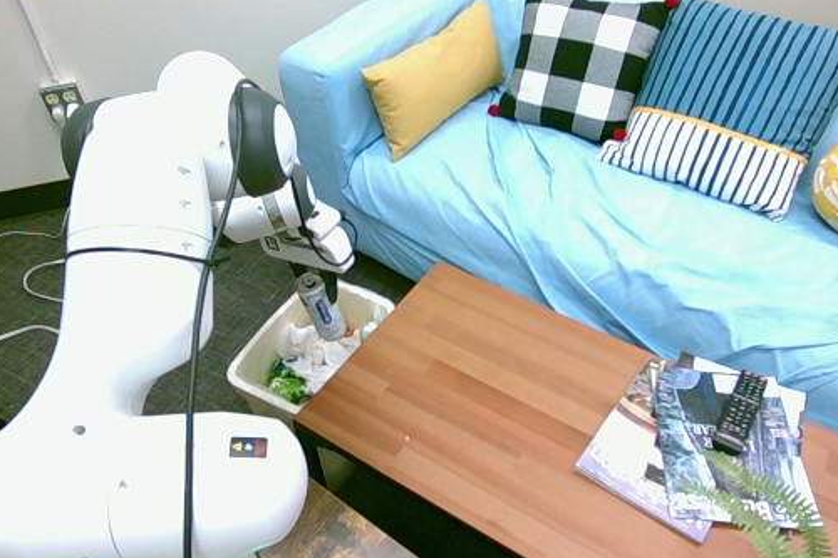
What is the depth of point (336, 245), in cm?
114.2
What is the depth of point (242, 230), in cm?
101.3
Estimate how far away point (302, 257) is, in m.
1.207
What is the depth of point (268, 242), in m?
1.236
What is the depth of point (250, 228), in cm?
101.6
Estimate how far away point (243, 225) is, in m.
1.009
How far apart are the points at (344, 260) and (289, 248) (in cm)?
12.1
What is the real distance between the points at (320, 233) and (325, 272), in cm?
11.9
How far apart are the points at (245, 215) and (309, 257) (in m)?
0.207
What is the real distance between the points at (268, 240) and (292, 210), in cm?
23.2
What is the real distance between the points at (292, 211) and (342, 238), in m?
0.150
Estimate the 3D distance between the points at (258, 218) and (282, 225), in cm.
3.9
